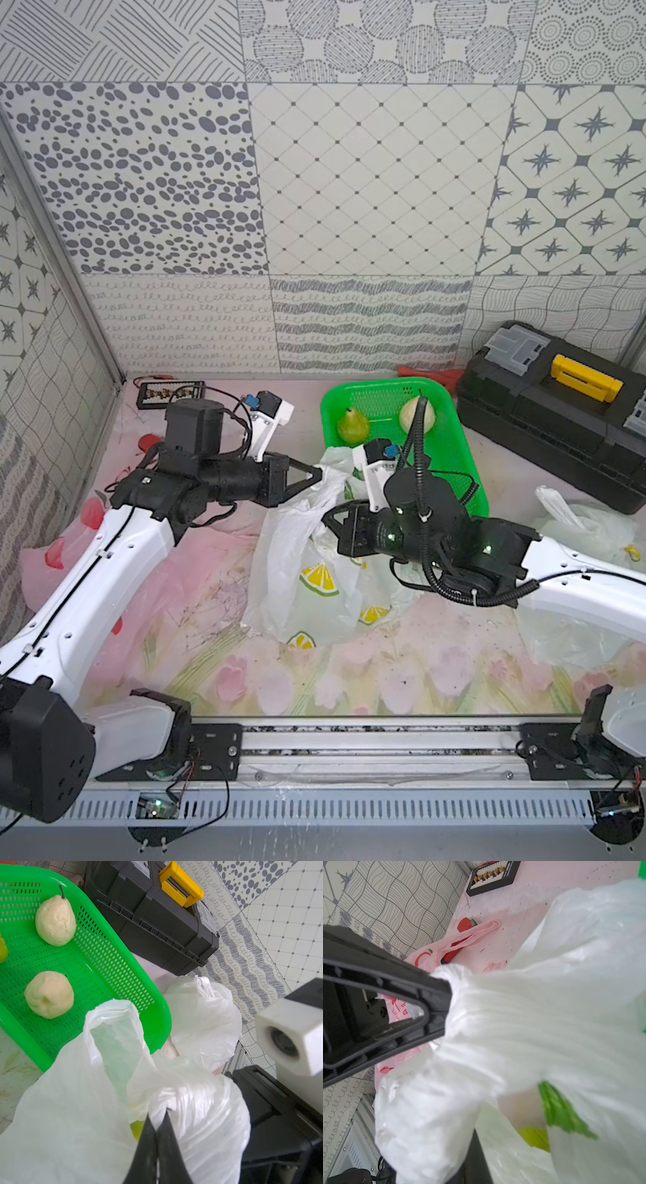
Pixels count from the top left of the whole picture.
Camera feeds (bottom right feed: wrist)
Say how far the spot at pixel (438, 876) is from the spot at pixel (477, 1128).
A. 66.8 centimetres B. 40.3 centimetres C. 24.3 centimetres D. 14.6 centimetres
A
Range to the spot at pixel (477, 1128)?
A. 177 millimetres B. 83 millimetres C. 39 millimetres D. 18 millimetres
A
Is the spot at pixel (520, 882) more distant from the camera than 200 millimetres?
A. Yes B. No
A
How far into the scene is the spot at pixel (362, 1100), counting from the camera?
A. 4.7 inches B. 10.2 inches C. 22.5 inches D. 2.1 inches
C
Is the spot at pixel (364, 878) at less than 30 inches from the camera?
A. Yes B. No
A
